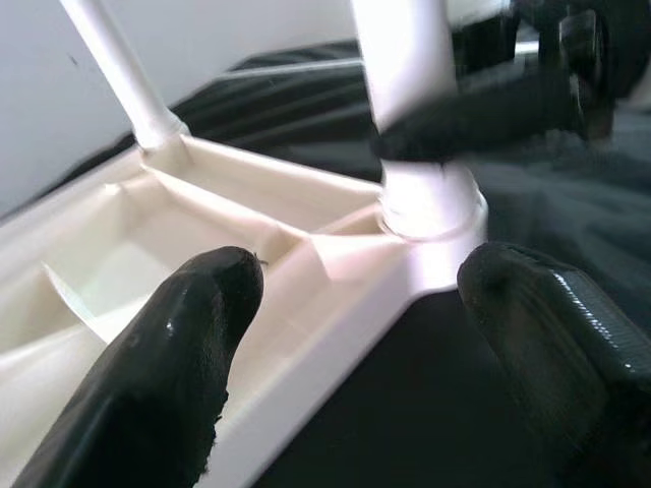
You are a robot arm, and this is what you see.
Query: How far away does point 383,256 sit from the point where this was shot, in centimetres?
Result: Point 383,256 sits 19.7 cm from the camera.
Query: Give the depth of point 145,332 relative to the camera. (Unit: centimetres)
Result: From where the picture was taken, point 145,332 is about 6.3 cm away.
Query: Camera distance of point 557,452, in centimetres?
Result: The depth of point 557,452 is 6.8 cm.
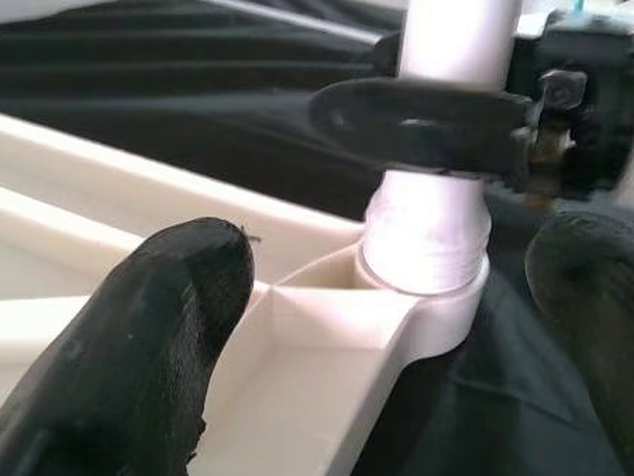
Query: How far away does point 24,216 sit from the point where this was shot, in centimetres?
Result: Point 24,216 sits 26.5 cm from the camera.
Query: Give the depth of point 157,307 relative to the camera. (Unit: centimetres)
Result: From where the picture was taken, point 157,307 is about 7.0 cm away.
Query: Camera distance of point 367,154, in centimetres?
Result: The depth of point 367,154 is 17.2 cm.
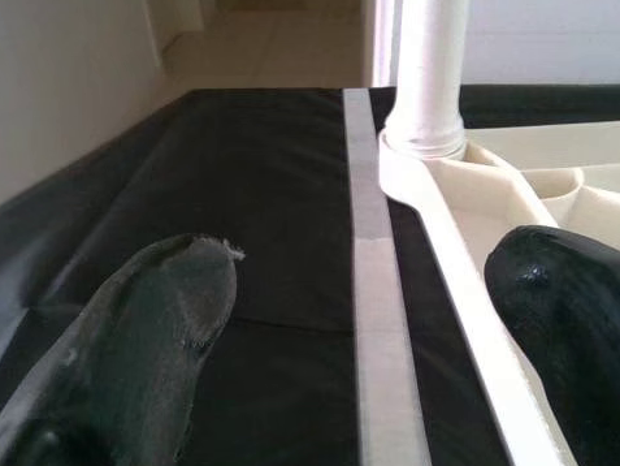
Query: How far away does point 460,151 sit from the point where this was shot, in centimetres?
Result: Point 460,151 sits 34.8 cm from the camera.
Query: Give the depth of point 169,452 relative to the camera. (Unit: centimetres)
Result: From where the picture was taken, point 169,452 is about 7.3 cm away.
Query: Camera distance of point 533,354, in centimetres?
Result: The depth of point 533,354 is 8.4 cm.
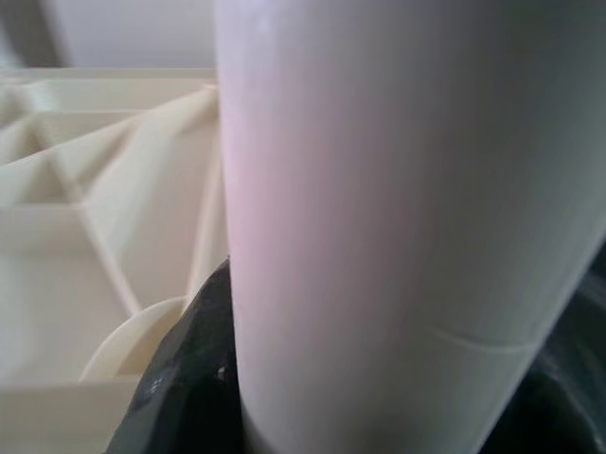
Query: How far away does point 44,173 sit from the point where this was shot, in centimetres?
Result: Point 44,173 sits 26.4 cm from the camera.
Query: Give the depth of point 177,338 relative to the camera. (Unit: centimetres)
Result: From where the picture was taken, point 177,338 is about 6.0 cm away.
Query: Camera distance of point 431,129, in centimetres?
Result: The depth of point 431,129 is 4.1 cm.
